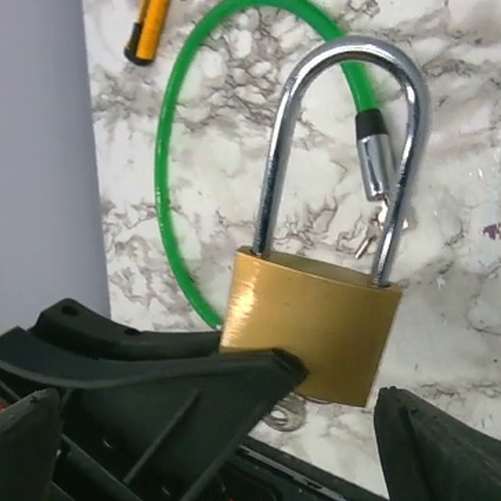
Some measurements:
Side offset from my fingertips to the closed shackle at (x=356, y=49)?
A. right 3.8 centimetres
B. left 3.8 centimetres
A. right 3.8 centimetres
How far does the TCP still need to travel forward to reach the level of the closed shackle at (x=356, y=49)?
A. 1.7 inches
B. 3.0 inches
B. 3.0 inches
